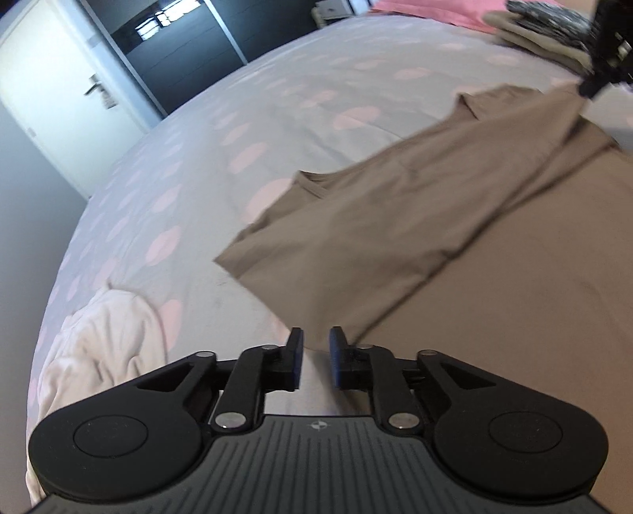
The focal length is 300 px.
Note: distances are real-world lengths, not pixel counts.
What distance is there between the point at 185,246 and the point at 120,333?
14.1 centimetres

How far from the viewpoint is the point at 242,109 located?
645mm

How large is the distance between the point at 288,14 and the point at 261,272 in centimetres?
245.5

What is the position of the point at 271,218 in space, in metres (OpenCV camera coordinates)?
(-0.047, -0.046, 0.291)

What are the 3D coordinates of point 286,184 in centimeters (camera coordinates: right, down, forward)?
(-3.8, -9.6, 34.4)

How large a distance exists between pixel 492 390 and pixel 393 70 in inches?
22.96

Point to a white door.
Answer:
[52,103]

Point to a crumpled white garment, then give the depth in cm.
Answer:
[107, 340], 30.2 cm

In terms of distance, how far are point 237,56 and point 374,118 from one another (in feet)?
7.058

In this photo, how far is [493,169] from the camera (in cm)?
22.5

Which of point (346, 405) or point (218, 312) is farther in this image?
point (218, 312)

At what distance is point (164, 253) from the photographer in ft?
1.216

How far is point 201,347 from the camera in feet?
0.808

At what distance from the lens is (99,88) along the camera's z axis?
1480 mm

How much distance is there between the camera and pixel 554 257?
0.163 m

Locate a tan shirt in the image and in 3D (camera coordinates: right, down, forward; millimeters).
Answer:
[415,222], at (77, -33, 221)

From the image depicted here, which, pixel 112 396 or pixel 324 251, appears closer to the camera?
pixel 112 396

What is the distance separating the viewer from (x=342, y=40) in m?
0.800

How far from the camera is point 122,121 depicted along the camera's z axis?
5.730 feet

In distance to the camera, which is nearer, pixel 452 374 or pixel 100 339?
pixel 452 374
